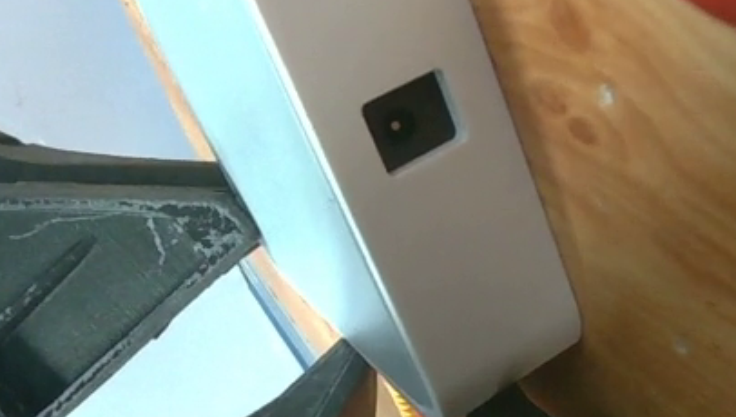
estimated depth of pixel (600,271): 9 cm
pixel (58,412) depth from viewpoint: 18 cm
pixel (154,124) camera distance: 54 cm
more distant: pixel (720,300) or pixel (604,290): pixel (604,290)
